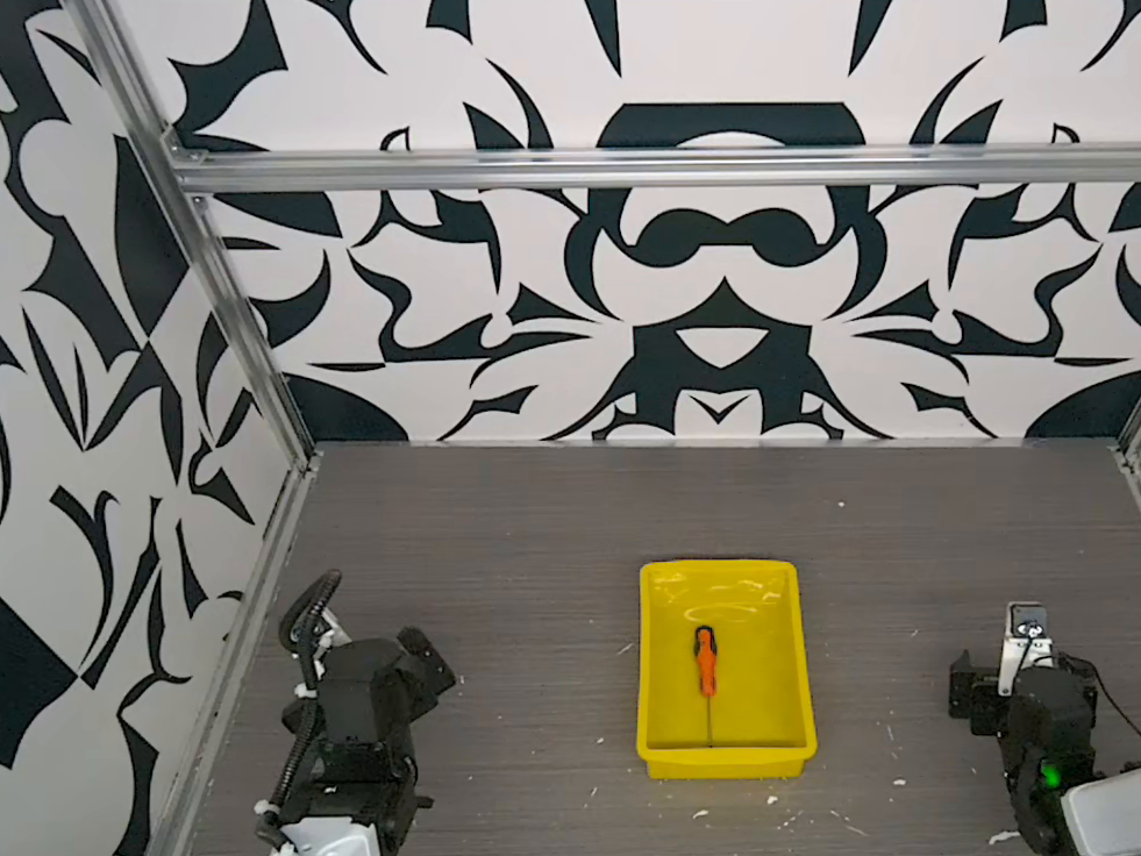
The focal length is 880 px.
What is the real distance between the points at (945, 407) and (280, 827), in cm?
98.6
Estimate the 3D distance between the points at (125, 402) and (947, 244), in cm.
92.8
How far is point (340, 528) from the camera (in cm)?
122.0
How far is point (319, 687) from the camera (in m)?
0.649
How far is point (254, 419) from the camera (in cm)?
119.1
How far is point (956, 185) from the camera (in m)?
0.994
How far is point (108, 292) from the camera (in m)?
0.878
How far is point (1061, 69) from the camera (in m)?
0.893
